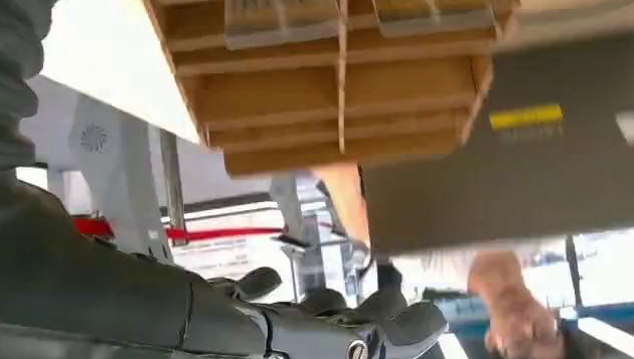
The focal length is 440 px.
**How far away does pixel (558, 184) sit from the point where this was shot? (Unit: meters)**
0.414

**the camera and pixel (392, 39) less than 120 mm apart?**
No.

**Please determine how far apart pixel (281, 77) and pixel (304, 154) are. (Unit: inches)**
2.6

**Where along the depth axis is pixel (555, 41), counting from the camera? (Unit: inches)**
19.8

